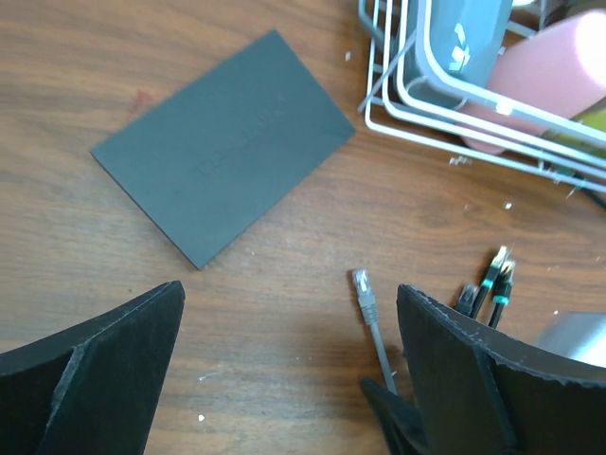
For the surface at 92,204 versus the surface at 117,393, closer to the camera is the surface at 117,393.
For the surface at 525,303 versus the surface at 54,34, closer to the camera is the surface at 54,34.
From the look of it, the surface at 207,262 is 24.0 centimetres from the camera.
The surface at 114,83 sits 25.5 centimetres from the camera.
Relative to the camera, the surface at 222,258 sits at a depth of 26.7 centimetres.
The distance of the surface at 207,262 from the surface at 114,83 is about 14.2 centimetres.
